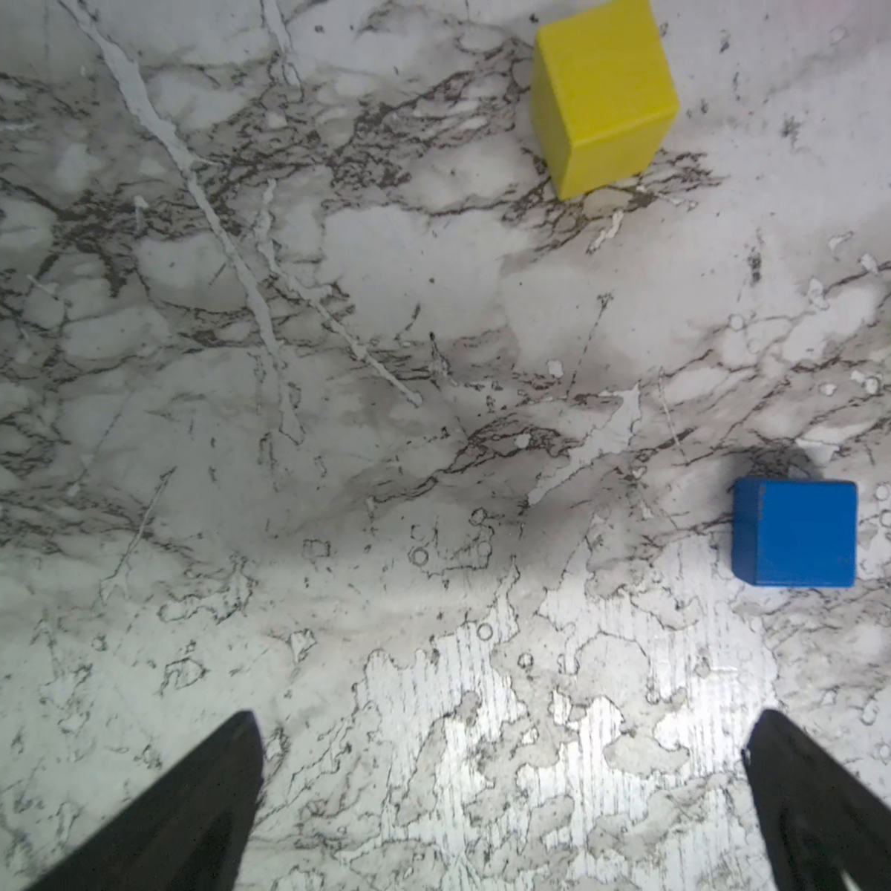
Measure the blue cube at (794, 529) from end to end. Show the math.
True size ≈ 2.9 cm
Edge pixels: (792, 587), (796, 480)
Apparent size = √((796 − 792)² + (587 − 480)²) = 107 px
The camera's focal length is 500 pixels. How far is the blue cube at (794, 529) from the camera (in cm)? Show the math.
Depth = focal length × true size / apparent size = 500 × 2.9 / 107 = 13.6 cm
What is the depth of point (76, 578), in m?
0.16
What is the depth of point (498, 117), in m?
0.16
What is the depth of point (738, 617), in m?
0.16
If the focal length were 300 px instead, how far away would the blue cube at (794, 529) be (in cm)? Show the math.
Depth = focal length × true size / apparent size = 300 × 2.9 / 107 = 8.1 cm
